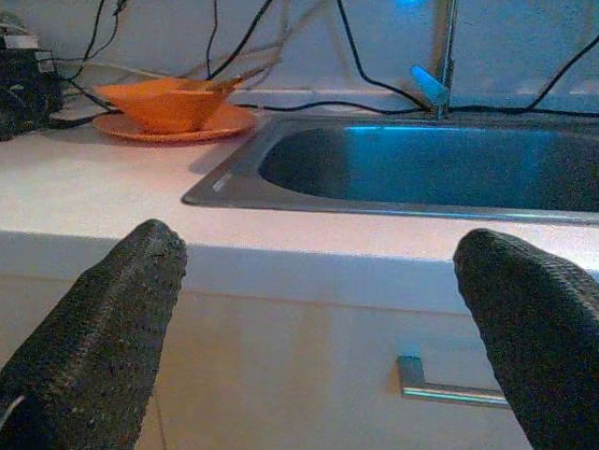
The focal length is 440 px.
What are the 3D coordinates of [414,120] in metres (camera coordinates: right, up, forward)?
(0.174, 0.160, 0.662)

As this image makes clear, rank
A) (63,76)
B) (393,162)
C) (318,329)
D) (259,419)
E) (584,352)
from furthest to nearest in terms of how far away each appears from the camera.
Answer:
(63,76)
(393,162)
(259,419)
(318,329)
(584,352)

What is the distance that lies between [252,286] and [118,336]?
0.709 feet

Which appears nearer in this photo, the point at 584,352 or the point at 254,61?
the point at 584,352

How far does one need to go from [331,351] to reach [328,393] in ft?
0.140

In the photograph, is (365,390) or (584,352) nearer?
(584,352)

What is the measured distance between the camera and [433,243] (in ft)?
0.912

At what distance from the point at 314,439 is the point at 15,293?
258mm

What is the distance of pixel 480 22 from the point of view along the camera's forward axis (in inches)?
26.13

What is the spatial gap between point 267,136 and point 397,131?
0.205m

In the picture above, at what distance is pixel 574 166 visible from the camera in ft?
1.971

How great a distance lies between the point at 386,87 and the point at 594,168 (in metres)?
0.317

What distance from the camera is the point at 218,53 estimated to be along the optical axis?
2.370ft

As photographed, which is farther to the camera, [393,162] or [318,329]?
[393,162]

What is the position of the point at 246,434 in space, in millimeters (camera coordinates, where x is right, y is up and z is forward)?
(-44, -174, 365)

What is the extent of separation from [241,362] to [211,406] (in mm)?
61

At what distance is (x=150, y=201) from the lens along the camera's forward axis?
1.150 ft

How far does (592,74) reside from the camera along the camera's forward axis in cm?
67.9

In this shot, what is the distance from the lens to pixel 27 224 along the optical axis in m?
0.306

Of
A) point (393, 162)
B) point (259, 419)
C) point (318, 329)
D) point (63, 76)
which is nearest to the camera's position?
point (318, 329)

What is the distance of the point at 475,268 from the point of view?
3.76 inches

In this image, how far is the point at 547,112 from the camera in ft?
2.283

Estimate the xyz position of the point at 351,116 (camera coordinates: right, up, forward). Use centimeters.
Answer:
(8.2, 17.2, 69.1)
